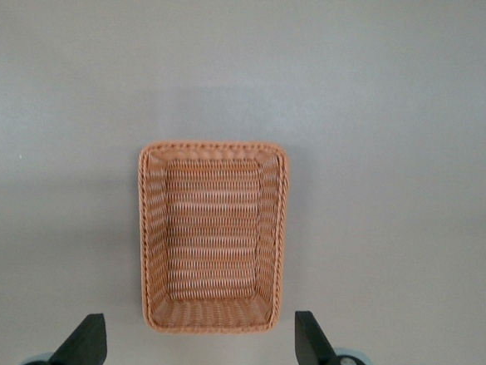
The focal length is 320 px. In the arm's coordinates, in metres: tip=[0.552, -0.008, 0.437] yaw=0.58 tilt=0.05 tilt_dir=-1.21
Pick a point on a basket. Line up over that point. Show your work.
Basket: at (213, 195)
Going straight down, the gripper lands at: (216, 195)
Error right in the image ≈ -0.005 m
Error up in the image ≈ -0.002 m
Image right, in the arm's axes = (cos(yaw), sin(yaw)) = (cos(0.58), sin(0.58)) = (0.836, 0.548)
Image up, in the arm's axes = (-sin(yaw), cos(yaw)) = (-0.548, 0.836)
Move = error right × image right + error up × image up = -0.005 × (0.836, 0.548) + (-0.002) × (-0.548, 0.836) = (-0.003, -0.004) m
Goal = tip + move = (0.552, -0.008) + (-0.003, -0.004) = (0.549, -0.012) m
Length of the move = √((-0.003)² + (-0.004)²) = 0.005 m
Already lined up (within 0.02 m)? 0.005 < 0.02, so yes
